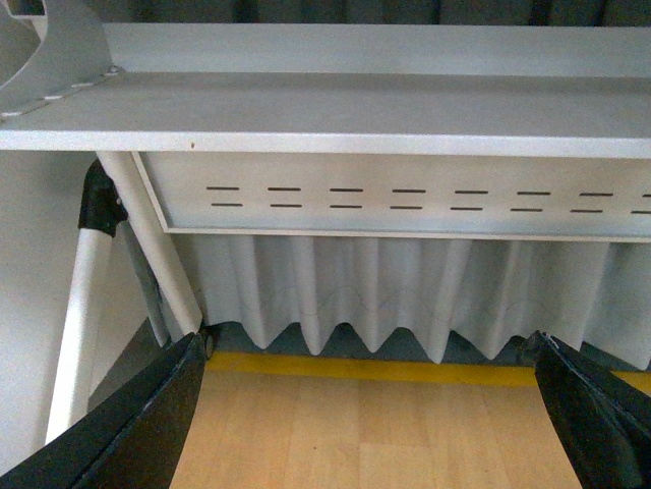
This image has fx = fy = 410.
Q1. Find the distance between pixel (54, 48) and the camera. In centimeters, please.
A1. Approximately 43.9 cm

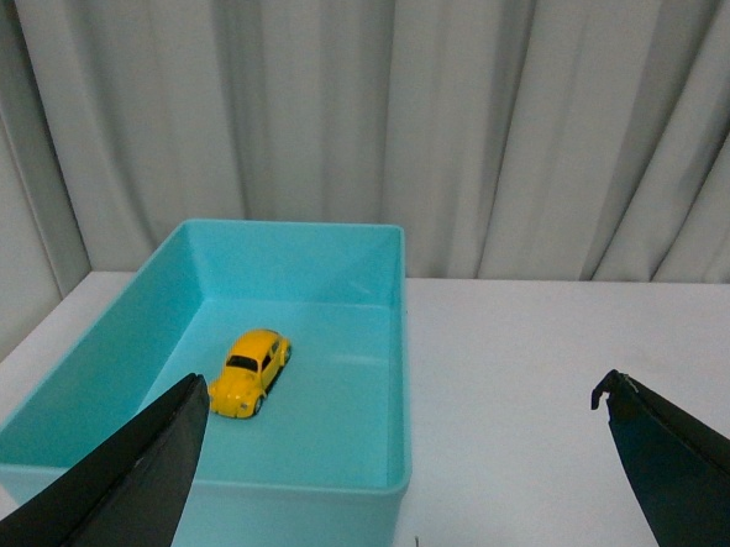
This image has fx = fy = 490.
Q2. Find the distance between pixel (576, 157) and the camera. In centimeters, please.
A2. Approximately 49.6 cm

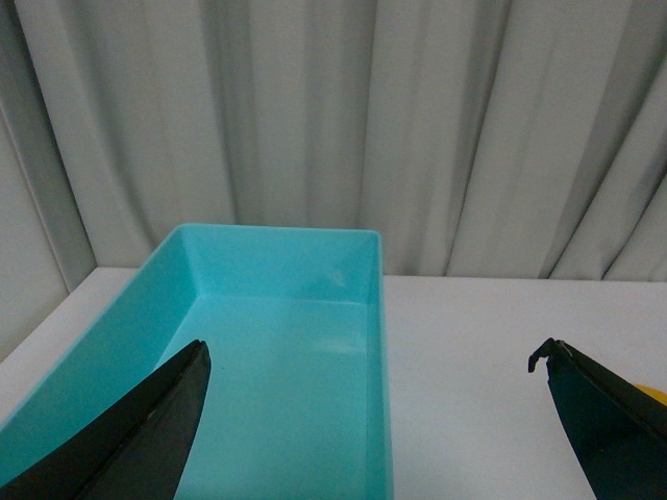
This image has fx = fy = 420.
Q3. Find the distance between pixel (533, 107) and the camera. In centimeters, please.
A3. Approximately 43.2 cm

